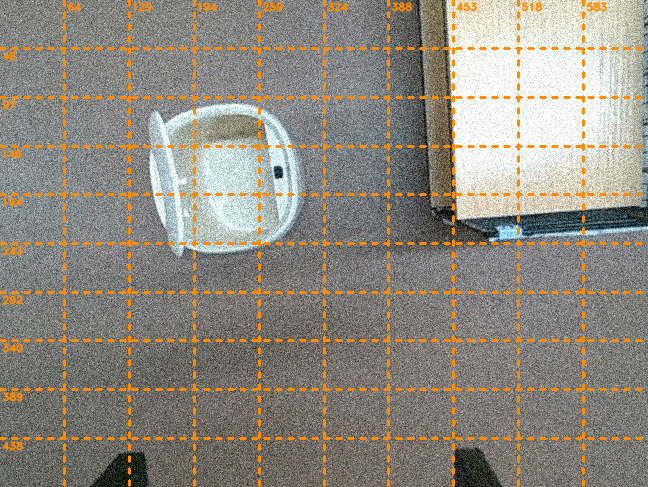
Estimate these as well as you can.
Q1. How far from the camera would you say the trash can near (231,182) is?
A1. 0.600 m.

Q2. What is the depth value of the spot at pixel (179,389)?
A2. 0.637 m.

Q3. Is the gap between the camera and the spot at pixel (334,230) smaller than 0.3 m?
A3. No.

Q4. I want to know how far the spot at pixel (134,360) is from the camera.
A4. 0.636 m.

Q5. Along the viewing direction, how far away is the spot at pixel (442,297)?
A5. 0.603 m.

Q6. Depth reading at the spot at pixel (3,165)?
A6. 0.617 m.

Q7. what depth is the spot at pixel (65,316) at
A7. 0.635 m.

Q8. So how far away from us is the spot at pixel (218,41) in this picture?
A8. 0.584 m.

